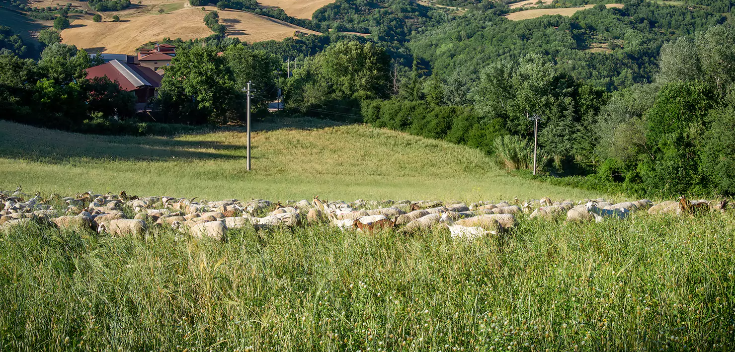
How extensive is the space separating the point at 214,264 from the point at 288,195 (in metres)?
18.1

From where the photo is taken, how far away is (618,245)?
217 inches

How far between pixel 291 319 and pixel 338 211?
4.85 m

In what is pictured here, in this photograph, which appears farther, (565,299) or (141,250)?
(141,250)

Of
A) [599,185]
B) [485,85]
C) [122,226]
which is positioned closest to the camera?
[122,226]

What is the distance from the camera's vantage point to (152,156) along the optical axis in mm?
34027

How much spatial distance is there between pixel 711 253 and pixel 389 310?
3.24 m

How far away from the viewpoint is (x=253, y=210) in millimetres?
9427

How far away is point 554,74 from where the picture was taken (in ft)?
177

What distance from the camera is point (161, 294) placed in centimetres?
433

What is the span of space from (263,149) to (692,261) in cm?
4004

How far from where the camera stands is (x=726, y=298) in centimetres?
392

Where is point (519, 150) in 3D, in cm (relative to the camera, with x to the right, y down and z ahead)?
(1321, -225, 4468)

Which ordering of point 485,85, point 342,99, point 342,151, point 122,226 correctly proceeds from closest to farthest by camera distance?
point 122,226 → point 342,151 → point 485,85 → point 342,99

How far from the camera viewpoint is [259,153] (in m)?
40.8

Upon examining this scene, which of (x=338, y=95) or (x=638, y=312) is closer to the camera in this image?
(x=638, y=312)

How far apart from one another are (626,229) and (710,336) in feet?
10.2

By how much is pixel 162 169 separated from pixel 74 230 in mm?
23821

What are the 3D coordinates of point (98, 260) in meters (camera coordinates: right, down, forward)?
(-2.72, 0.86, 5.23)

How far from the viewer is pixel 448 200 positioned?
50.0ft

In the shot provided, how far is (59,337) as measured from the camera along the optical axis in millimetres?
3600

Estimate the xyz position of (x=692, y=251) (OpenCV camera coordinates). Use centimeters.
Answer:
(309, 72, 490)

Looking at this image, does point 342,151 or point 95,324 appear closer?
point 95,324
